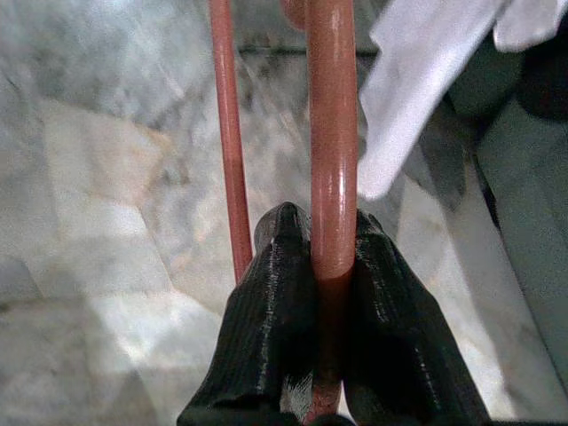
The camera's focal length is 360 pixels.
From the viewpoint of this photo, the surface at (172,26) is 40.7 in away.
The surface at (129,78) sits 36.8 in from the camera.
The distance between the lens and the surface at (145,66) is 37.7 in.
